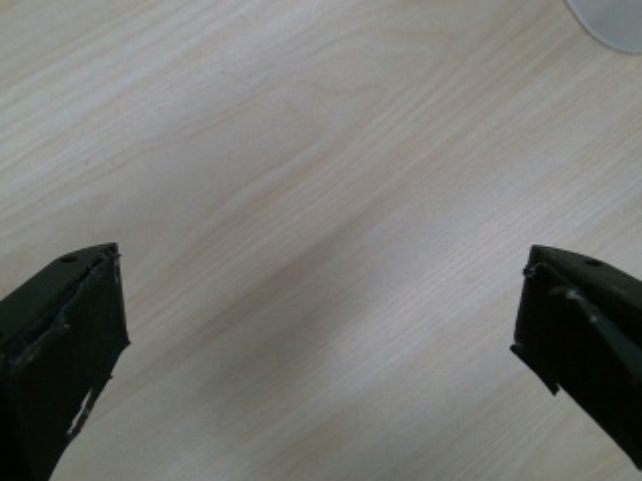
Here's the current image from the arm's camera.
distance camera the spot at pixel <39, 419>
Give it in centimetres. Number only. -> 6.2
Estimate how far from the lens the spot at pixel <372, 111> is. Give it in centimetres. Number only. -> 18.2
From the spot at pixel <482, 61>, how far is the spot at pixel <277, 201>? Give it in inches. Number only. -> 4.2
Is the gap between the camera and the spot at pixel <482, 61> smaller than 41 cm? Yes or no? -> Yes.
